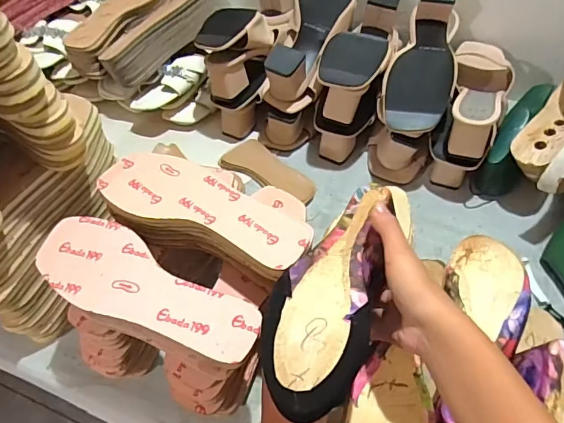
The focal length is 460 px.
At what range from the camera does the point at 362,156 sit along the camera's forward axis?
0.751 metres

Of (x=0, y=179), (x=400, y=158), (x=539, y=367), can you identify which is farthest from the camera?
(x=400, y=158)

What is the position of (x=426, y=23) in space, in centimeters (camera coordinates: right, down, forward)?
(21.8, -28.4, 69.7)

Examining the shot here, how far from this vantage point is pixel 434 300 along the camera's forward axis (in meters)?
0.333

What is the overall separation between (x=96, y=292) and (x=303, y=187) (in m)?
0.384

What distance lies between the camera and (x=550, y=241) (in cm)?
61.3

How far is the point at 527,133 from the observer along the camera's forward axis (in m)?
0.633

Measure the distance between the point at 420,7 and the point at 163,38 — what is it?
16.55 inches

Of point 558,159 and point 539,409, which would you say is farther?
point 558,159

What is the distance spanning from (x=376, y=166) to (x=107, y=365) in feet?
1.541

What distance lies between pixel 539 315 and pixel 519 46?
44.6 cm

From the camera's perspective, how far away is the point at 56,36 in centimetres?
82.4

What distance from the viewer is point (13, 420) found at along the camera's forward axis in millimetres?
1285

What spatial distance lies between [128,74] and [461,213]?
22.32 inches

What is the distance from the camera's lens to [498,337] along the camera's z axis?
0.449 m

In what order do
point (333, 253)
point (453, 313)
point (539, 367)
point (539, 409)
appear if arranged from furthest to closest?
point (539, 367)
point (333, 253)
point (453, 313)
point (539, 409)

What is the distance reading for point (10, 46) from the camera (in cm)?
38.4

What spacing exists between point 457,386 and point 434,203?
41.4 cm

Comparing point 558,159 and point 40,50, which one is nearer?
point 558,159

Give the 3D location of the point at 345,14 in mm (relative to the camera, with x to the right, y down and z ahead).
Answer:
(94, -291, 680)

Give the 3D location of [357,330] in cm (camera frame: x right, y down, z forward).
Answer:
(5.5, 8.6, 33.3)

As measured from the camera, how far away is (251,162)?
2.439ft

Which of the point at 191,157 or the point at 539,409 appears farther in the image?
the point at 191,157
